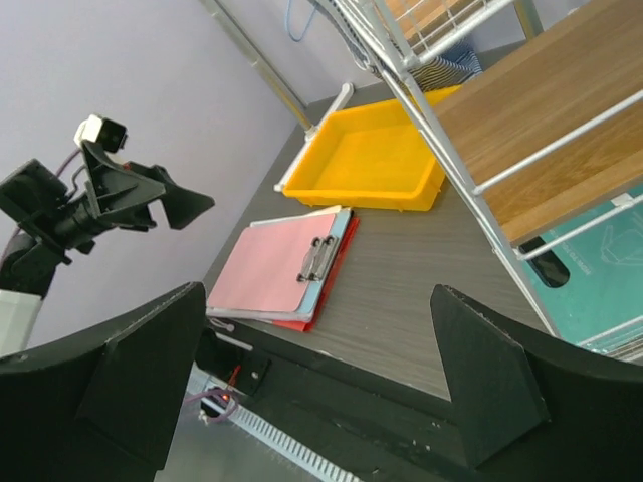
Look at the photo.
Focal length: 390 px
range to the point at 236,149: 109.9 cm.
